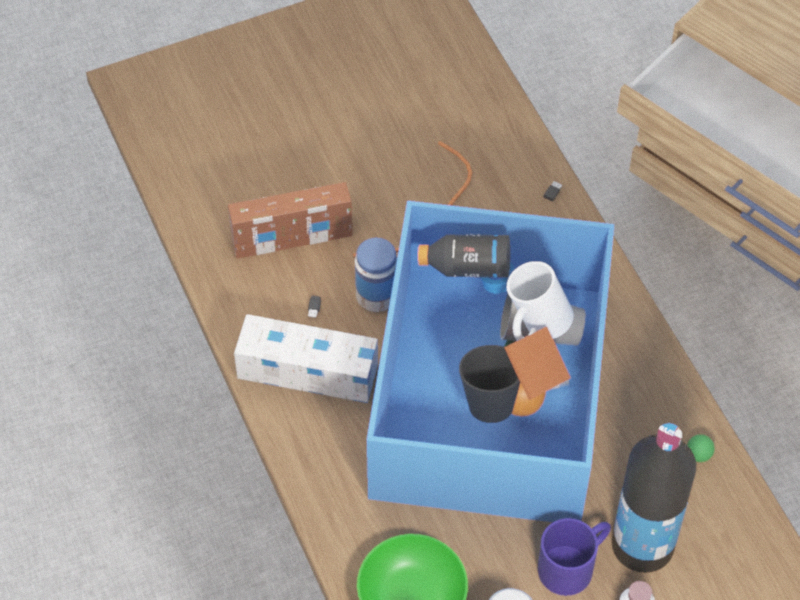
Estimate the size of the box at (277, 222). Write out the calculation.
True span ≈ 18.3 cm
Edges: (231, 231), (351, 208)
Span in the image = √((351 - 231)² + (231 - 208)²) = 122 px
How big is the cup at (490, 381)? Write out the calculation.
True span ≈ 10.7 cm
Edges: (481, 346), (501, 420)
Span in the image = √((501 - 481)² + (420 - 346)²) = 77 px
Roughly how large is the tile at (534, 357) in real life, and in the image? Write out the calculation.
True span ≈ 7.9 cm
Edges: (525, 337), (549, 388)
Span in the image = √((549 - 525)² + (388 - 337)²) = 56 px
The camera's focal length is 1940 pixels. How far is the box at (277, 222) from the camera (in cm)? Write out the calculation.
Distance from the camera = focal length · true span / span in the image = 1940 · 18.3 / 122 = 291.0 cm
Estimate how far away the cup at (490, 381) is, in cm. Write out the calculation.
Distance from the camera = focal length · true span / span in the image = 1940 · 10.7 / 77 = 269.6 cm
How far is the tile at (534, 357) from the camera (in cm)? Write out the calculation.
Distance from the camera = focal length · true span / span in the image = 1940 · 7.9 / 56 = 273.7 cm
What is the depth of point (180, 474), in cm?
349.3
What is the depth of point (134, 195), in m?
3.836
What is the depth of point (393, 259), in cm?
281.5
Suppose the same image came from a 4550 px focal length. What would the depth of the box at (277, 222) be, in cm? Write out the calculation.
Distance from the camera = focal length · true span / span in the image = 4550 · 18.3 / 122 = 682.5 cm
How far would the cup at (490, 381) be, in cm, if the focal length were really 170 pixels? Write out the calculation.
Distance from the camera = focal length · true span / span in the image = 170 · 10.7 / 77 = 23.6 cm
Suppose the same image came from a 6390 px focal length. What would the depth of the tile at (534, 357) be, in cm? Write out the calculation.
Distance from the camera = focal length · true span / span in the image = 6390 · 7.9 / 56 = 901.4 cm
